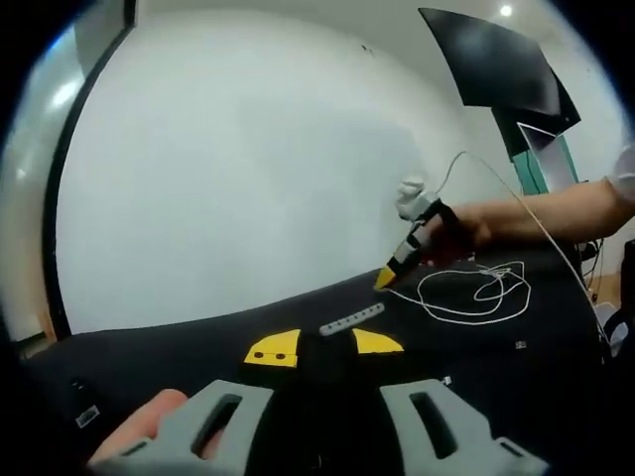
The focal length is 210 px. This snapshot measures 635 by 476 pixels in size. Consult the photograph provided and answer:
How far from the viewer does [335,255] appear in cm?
70.8

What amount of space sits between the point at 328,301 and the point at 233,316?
24.8 cm

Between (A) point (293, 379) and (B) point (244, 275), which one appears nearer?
(A) point (293, 379)

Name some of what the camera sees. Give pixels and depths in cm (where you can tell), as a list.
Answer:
- dark monitor (496,63)
- rack (352,319): 31.6 cm
- white wire (476,297)

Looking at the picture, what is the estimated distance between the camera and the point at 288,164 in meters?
0.663

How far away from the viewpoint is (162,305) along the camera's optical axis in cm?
42.2

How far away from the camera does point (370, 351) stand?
0.265 feet

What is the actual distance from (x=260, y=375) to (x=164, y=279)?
551 mm

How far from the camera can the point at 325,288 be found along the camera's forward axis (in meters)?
0.653

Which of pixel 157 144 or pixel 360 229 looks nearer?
pixel 157 144

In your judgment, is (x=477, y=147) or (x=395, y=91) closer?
(x=395, y=91)

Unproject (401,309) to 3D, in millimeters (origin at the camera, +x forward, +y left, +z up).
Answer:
(321, -132, -123)

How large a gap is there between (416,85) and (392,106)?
638mm

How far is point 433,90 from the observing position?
143.7cm

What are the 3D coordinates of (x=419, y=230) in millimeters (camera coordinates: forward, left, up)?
(290, -143, 9)

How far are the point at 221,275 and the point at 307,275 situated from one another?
26.0 centimetres

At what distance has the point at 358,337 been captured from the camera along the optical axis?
0.312ft

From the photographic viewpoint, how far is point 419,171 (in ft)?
3.338
